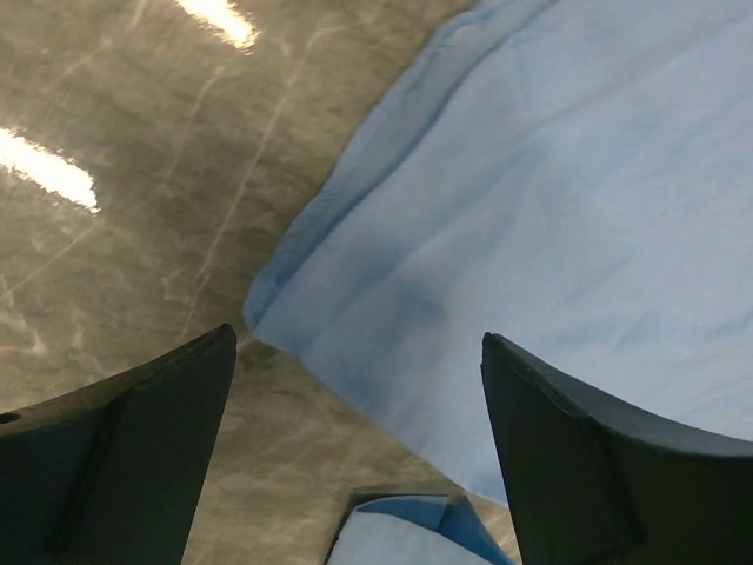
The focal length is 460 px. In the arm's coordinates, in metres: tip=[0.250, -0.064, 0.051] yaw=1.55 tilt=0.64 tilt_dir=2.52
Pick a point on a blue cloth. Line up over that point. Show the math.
Blue cloth: at (545, 191)
Spot straight below the gripper: (321, 295)
Error right in the image ≈ 0.101 m
Error up in the image ≈ 0.036 m
Image right, in the arm's axes = (cos(yaw), sin(yaw)) = (cos(1.55), sin(1.55)) = (0.021, 1.000)
Image up, in the arm's axes = (-sin(yaw), cos(yaw)) = (-1.000, 0.021)
Move = error right × image right + error up × image up = 0.101 × (0.021, 1.000) + 0.036 × (-1.000, 0.021) = (-0.034, 0.102) m
Target = tip + move = (0.250, -0.064) + (-0.034, 0.102) = (0.216, 0.038) m
Length of the move = √((-0.034)² + 0.102²) = 0.108 m
Lined up before the move (within 0.02 m)? 0.108 ≥ 0.02, so no
